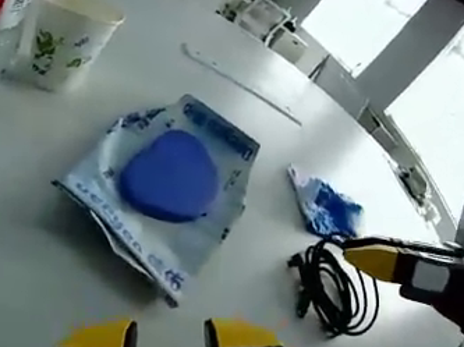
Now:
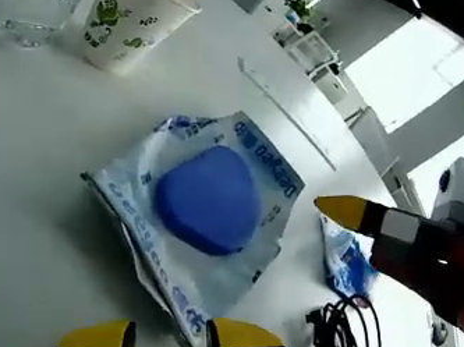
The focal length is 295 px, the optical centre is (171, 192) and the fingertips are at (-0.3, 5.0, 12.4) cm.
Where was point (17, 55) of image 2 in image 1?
out of view
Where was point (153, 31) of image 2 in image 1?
[88, 49]
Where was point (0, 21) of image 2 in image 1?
out of view
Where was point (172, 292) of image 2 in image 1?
[147, 259]
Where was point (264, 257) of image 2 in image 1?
[230, 216]
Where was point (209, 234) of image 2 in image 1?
[174, 207]
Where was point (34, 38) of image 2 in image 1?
out of view
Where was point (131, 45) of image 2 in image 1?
[72, 65]
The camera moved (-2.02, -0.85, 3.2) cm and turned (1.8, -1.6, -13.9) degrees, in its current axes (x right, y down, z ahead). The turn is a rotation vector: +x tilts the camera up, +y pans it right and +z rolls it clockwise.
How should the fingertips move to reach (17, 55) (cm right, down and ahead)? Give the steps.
Same point in image 1: out of view, so can't triangulate
Depth by eye ≈ 16.3 cm
Right of the camera ≈ -10.4 cm
Down from the camera ≈ -9.3 cm
Offset = (right, down, depth) - fingertips = (-10.4, -9.3, 16.3) - (-0.3, 5.0, 12.4) = (-10.1, -14.3, 3.9) cm
Is that point where the fingertips would close? no
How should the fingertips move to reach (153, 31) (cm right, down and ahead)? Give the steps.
Same point in image 1: (88, 49)
Lens distortion: too large to triangulate
Depth by eye ≈ 18.3 cm
Right of the camera ≈ -1.2 cm
Down from the camera ≈ -11.2 cm
Offset = (right, down, depth) - fingertips = (-1.2, -11.2, 18.3) - (-0.3, 5.0, 12.4) = (-0.9, -16.2, 5.9) cm
Is that point where the fingertips would close? no
